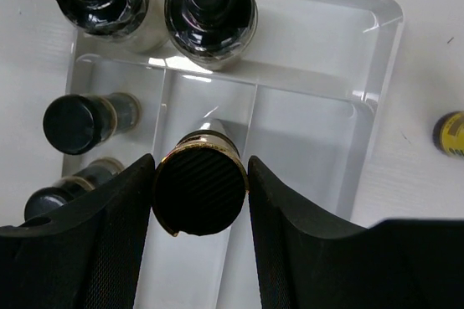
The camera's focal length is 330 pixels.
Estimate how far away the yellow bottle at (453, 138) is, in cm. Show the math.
True span: about 3.9 cm
Edge pixels: (453, 112), (453, 156)
Apparent span = 156 - 112 = 44 px
Depth = focal length * true span / apparent span = 330 * 3.9 / 44 = 29.2 cm
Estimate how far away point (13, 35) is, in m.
0.324
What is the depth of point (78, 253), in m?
0.066
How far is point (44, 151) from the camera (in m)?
0.335
